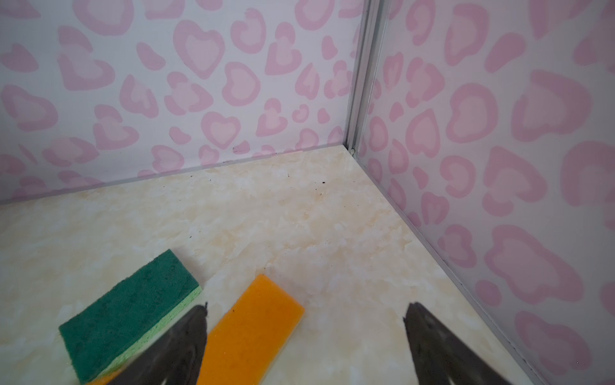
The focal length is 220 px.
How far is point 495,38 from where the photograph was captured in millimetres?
246

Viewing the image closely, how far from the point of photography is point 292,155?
47.3cm

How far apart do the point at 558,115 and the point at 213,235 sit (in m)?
0.426

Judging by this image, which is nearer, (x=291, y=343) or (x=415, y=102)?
(x=291, y=343)

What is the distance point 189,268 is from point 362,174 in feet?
1.097

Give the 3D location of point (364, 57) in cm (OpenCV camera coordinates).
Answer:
(11.2, -24.1, 40.8)

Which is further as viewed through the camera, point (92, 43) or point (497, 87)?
point (92, 43)

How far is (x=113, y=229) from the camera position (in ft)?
1.071

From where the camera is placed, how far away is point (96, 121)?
14.12 inches

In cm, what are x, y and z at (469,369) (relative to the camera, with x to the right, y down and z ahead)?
(4.6, 4.6, 6.0)

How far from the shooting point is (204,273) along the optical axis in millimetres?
283

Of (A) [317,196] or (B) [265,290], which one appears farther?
(A) [317,196]

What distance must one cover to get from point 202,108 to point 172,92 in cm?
4.9

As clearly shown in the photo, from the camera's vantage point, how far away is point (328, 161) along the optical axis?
46.6 centimetres

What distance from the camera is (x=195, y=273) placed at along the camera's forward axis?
0.283m

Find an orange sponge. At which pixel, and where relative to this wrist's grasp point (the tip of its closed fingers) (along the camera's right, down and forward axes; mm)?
[253, 329], offset (-54, 83, 131)

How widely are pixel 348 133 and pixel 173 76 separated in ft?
1.190

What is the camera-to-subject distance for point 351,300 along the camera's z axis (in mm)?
266
